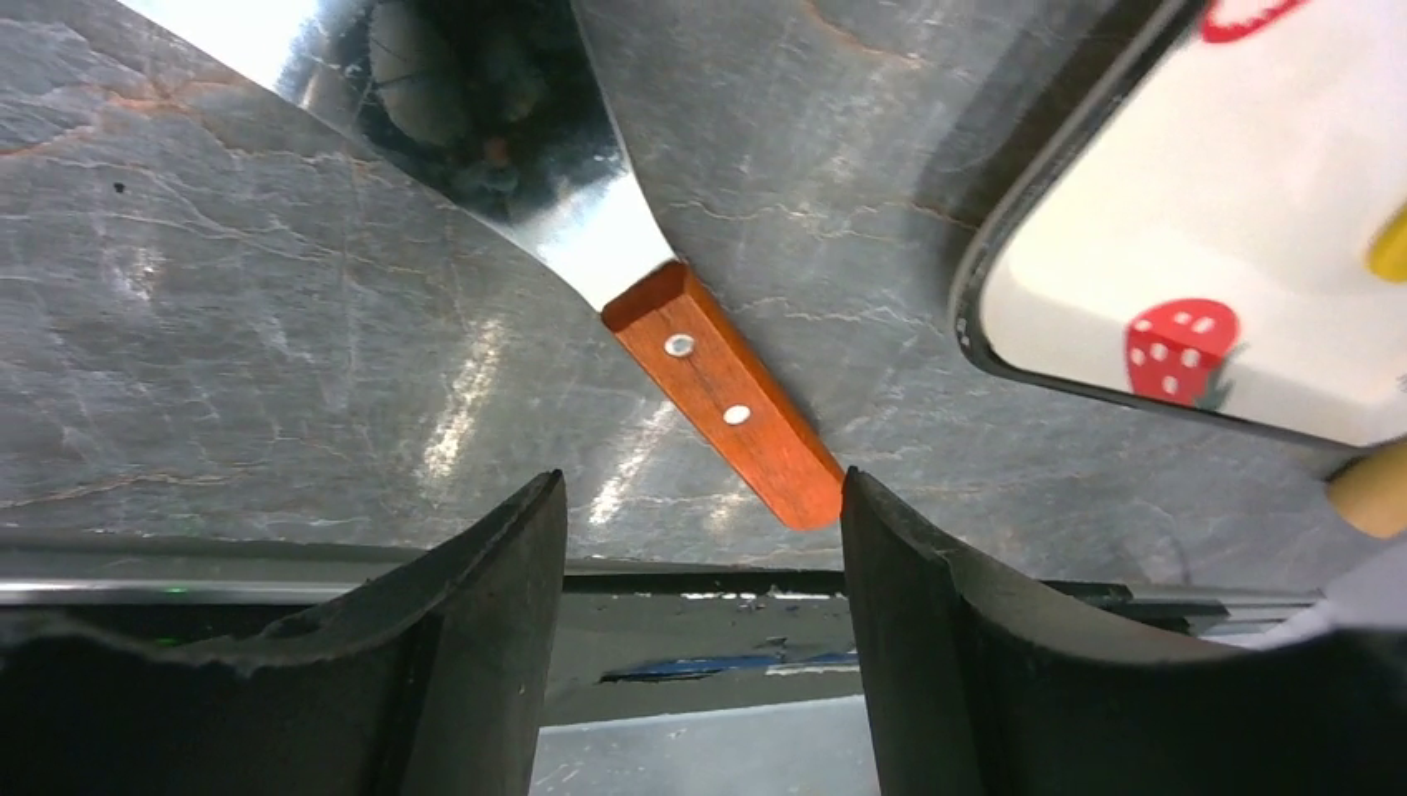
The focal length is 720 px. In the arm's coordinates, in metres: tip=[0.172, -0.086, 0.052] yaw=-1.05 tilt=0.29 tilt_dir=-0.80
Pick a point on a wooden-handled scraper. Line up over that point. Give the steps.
Wooden-handled scraper: pixel (666, 332)
Spot straight below the gripper: (665, 378)
Gap right in the image ≈ 0.000 m
Gap up in the image ≈ 0.014 m
Image right, in the arm's axes = (cos(yaw), sin(yaw)) = (cos(-1.05), sin(-1.05)) = (0.498, -0.867)
Image up, in the arm's axes = (-sin(yaw), cos(yaw)) = (0.867, 0.498)
Move = gap right × image right + gap up × image up = 0.000 × (0.498, -0.867) + 0.014 × (0.867, 0.498) = (0.012, 0.007) m
Goal = tip + move = (0.172, -0.086) + (0.012, 0.007) = (0.184, -0.079) m
Length of the move = √(0.012² + 0.007²) = 0.014 m
Lined up to begin with (within 0.02 m)? 0.014 < 0.02, so yes
